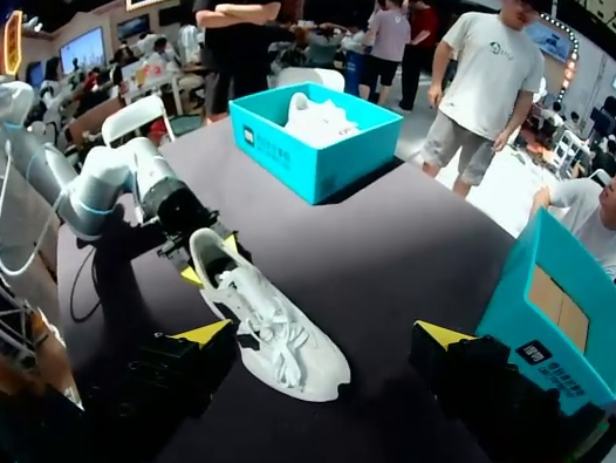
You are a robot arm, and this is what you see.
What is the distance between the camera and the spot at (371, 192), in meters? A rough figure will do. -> 0.56 m
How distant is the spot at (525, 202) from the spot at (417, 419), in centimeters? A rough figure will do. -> 278 cm
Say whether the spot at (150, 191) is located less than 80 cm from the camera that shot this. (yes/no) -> yes
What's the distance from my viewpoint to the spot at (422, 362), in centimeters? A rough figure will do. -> 9 cm
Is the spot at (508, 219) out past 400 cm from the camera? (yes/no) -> no
